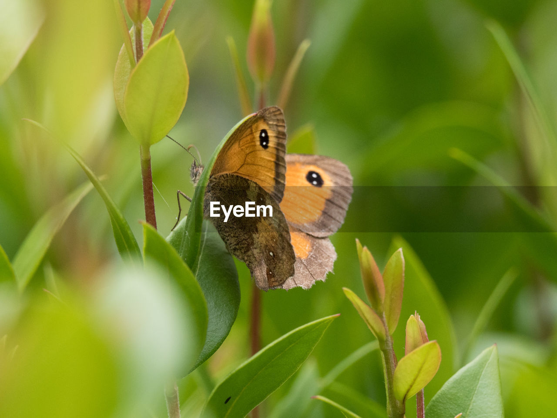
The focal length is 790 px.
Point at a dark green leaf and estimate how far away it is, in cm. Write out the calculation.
Position in the image: (214, 286)
Edges: (204, 221), (220, 345)
Apparent span = √((220 − 204)² + (345 − 221)²) = 125 px
Real span ≈ 1.6 cm
Distance = focal length × real span ÷ apparent span = 790 × 1.6 ÷ 125 = 10.1 cm
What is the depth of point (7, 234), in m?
0.146
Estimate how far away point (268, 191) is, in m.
0.114
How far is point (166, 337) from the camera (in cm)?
7.9
